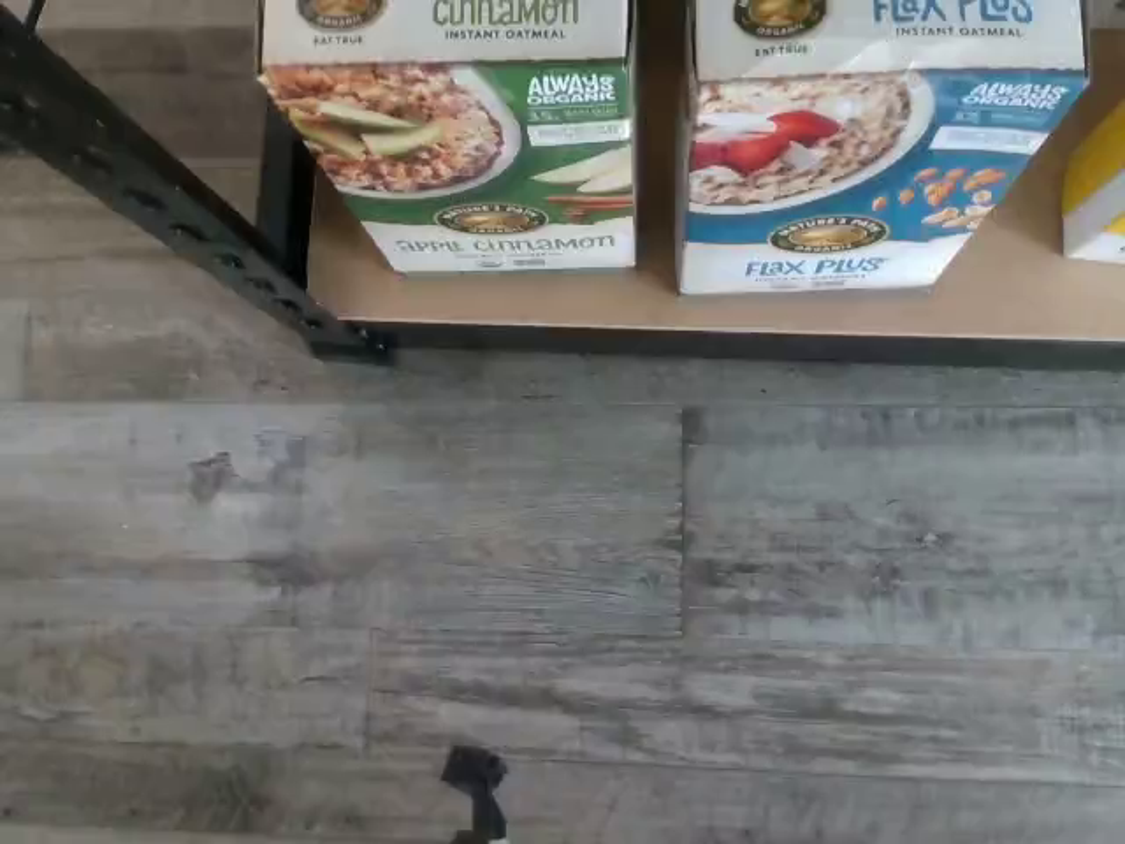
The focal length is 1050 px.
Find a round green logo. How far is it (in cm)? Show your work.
Location: (818, 232)
Edge pixels: (770, 234), (888, 234)
Span in pixels = 888 − 770 = 118 px
True span ≈ 5.0 cm
Distance = focal length × true span / span in pixels = 1050 × 5.0 / 118 = 44.5 cm
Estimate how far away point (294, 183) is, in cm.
52.1
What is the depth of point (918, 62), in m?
0.336
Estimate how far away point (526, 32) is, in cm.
34.9
